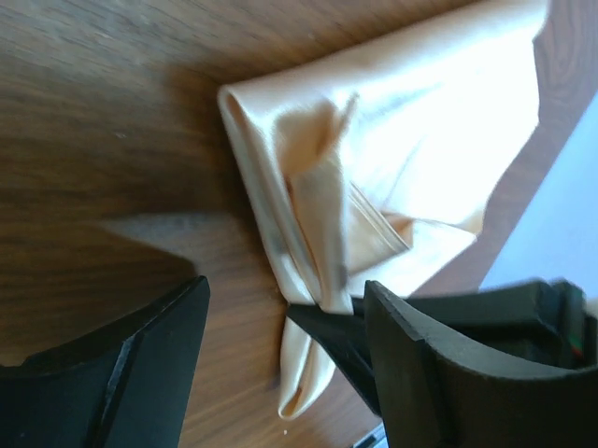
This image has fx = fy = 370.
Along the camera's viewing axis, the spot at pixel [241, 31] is 0.114 m out.
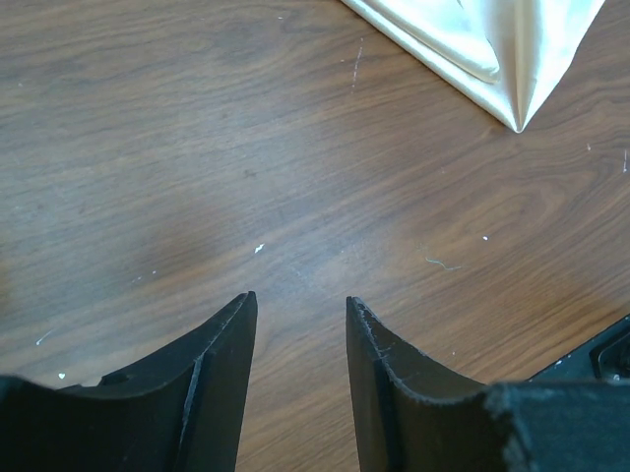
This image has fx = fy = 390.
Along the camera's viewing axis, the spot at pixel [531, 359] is 0.395 m out.
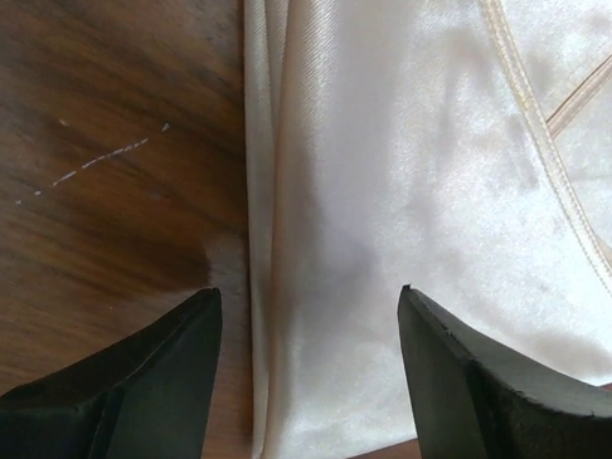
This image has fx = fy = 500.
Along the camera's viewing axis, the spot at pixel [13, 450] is 0.050 m out.
